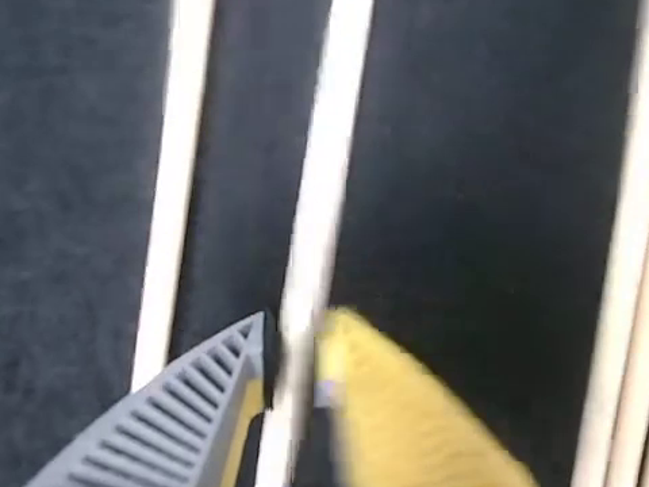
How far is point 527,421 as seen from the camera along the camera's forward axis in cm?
14.4

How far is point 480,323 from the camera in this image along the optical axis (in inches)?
5.45

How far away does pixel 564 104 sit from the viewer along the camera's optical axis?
0.412 feet

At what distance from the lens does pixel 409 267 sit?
13.5 cm

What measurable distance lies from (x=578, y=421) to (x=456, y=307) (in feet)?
0.131

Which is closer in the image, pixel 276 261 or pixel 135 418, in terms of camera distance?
pixel 135 418

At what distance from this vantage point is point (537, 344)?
5.49 inches

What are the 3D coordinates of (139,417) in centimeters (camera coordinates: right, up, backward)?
(-3.0, -2.8, -9.8)

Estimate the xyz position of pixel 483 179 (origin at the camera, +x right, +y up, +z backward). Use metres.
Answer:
(0.034, 0.014, -0.130)

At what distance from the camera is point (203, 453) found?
9.2cm

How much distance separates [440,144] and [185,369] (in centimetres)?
6.8

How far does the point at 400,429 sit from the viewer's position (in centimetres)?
9.8

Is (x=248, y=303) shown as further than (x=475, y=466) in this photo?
Yes

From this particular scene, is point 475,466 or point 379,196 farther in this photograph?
point 379,196

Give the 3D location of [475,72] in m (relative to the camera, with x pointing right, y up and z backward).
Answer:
(0.030, 0.035, -0.124)

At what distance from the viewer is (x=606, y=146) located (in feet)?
0.419

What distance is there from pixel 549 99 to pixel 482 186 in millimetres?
22

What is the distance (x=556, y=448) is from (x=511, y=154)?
0.070 m

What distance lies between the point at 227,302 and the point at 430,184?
0.053 metres

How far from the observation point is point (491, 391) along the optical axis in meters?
0.143

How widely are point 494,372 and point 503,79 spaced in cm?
6.5
